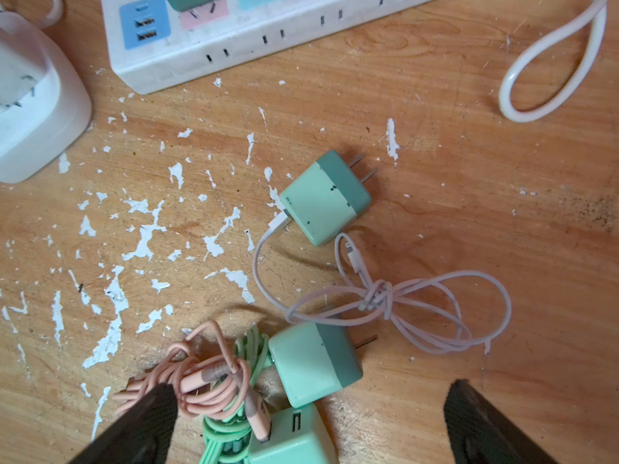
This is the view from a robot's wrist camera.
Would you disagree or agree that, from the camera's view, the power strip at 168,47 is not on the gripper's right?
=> agree
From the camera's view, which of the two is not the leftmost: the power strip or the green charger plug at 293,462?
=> the green charger plug
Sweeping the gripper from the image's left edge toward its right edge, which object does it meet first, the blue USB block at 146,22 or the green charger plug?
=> the blue USB block
